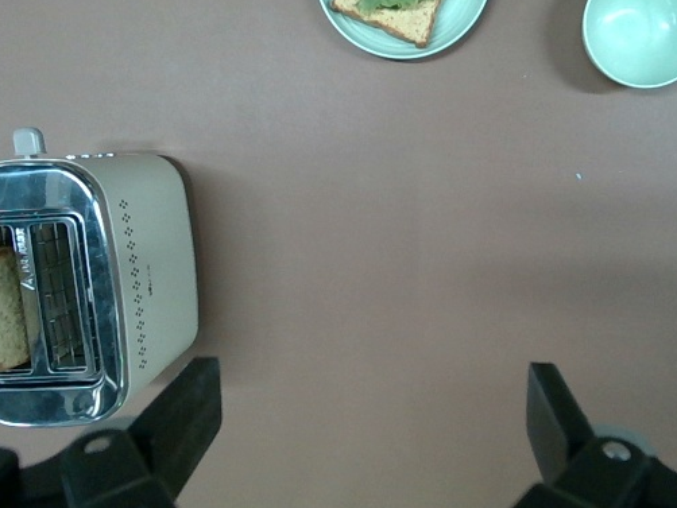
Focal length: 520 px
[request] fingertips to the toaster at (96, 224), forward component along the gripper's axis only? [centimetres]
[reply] Around 30.3 cm forward.
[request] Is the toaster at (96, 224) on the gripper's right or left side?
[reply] Left, I think.
